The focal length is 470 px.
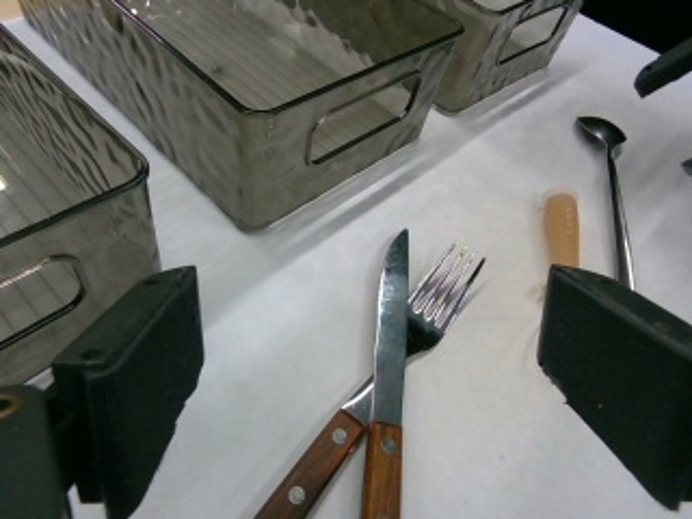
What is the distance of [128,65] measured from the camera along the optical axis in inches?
9.46

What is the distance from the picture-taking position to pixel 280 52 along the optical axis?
0.350 meters

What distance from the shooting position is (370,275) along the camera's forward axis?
0.243 m

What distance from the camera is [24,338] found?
6.35 inches

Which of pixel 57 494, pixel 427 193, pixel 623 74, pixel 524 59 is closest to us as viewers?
pixel 57 494

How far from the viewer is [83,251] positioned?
6.11 inches

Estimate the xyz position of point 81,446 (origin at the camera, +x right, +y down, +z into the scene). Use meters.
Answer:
(-0.037, 0.026, 0.065)

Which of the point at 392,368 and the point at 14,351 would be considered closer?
the point at 14,351

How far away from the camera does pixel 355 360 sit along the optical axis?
0.699ft

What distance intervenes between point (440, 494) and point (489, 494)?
0.021 m

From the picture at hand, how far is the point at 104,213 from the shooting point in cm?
15.0

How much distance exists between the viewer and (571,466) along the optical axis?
0.202 m

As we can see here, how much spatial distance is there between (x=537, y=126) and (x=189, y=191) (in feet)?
0.852

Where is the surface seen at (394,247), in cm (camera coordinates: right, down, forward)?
(2.5, -0.6, 24.7)

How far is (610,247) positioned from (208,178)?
0.790 ft

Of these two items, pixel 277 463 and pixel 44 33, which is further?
pixel 44 33

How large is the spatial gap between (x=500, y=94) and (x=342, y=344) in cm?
26.3

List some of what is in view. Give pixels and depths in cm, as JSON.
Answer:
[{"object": "wooden-handled knife", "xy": [386, 357], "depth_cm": 20.9}]
